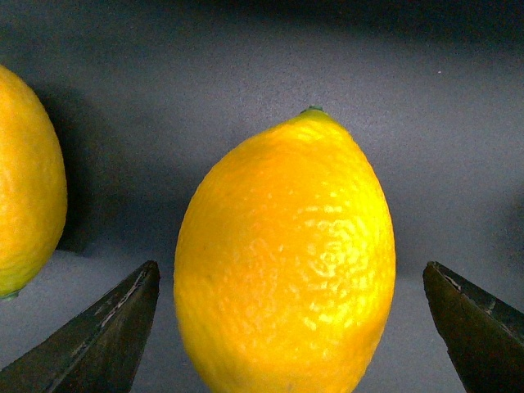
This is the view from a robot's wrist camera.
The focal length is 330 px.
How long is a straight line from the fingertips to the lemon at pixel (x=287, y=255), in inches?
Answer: 1.3 in in a straight line.
